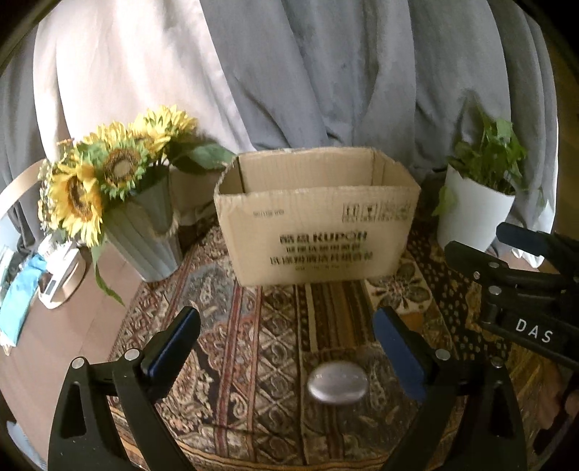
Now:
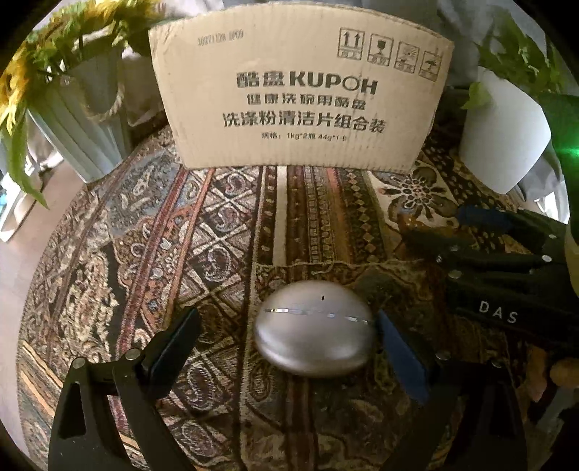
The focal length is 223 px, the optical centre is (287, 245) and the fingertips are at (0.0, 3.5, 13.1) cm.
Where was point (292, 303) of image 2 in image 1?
[323, 371]
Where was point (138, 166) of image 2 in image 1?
[196, 276]
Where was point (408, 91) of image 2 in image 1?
[387, 232]
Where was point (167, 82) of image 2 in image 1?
[230, 234]
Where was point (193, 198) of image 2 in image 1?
[252, 310]
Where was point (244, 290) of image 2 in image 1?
[297, 366]
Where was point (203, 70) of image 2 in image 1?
[257, 232]
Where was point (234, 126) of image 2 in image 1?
[277, 264]
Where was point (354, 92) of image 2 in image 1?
[352, 240]
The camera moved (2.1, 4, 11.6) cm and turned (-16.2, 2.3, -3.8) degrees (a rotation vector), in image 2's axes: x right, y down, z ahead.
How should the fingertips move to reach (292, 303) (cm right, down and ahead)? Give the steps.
In image 1: (323, 371)
Lens distortion: too large to triangulate
Depth by eye ≈ 10.1 cm
Right of the camera = (x − centre x) × depth / focal length = (292 − 287) × 10.1 / 223 = 0.2 cm
Down from the camera = (y − centre y) × depth / focal length = (303 − 245) × 10.1 / 223 = 2.6 cm
From the fingertips = (right, down, depth) − fingertips = (0.2, 2.6, 10.1) − (0.0, 3.5, 13.1) = (0.2, -0.9, -3.0) cm
Between the fingers? maybe
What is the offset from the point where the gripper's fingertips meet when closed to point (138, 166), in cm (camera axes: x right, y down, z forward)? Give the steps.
In image 1: (196, 276)
Lens distortion: too large to triangulate
Depth by eye ≈ 21.2 cm
Right of the camera ≈ -17.9 cm
Down from the camera ≈ -9.5 cm
From the fingertips = (right, down, depth) − fingertips = (-17.9, -9.5, 21.2) − (0.0, 3.5, 13.1) = (-17.9, -13.0, 8.1) cm
Between the fingers? no
